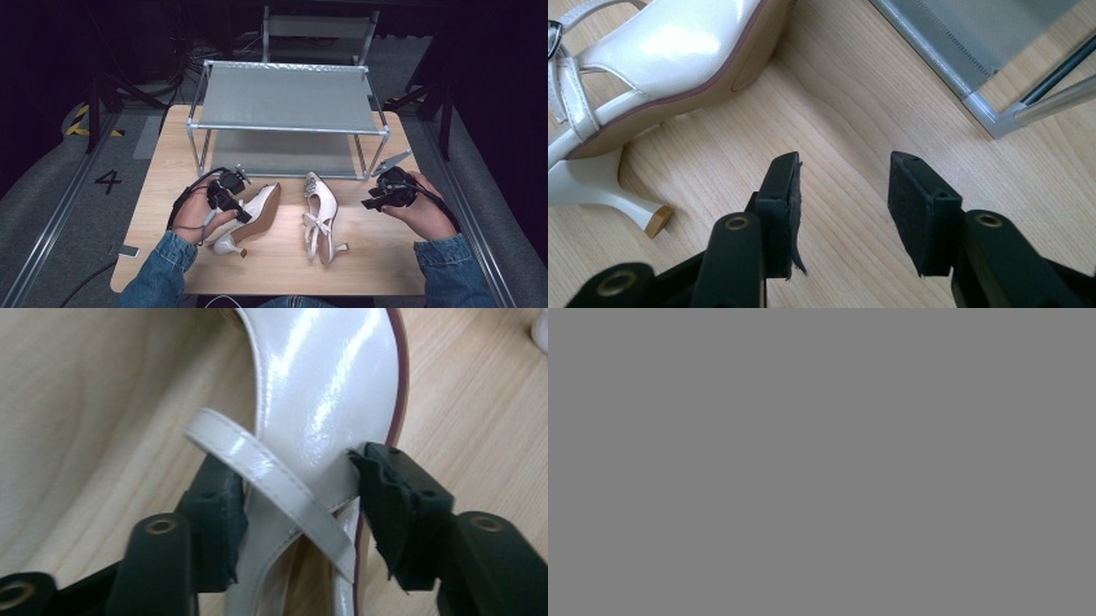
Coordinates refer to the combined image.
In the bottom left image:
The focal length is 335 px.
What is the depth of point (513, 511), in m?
0.19
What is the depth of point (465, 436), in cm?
17.9
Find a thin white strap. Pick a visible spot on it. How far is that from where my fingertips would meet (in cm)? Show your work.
Where the fingertips would meet: at (295, 464), depth ≈ 10.8 cm
Thin white strap: at (278, 485), depth ≈ 8.5 cm
Ahead = object depth − fingertip depth = 8.5 − 10.8 = -2.3 cm
Right of the fingertips ≈ -0.5 cm
Down from the fingertips ≈ 0.6 cm
Total distance = √(ahead² + right² + down²) = √((-2.3)² + (-0.5)² + 0.6²) = 2.4 cm
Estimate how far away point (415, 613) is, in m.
0.17
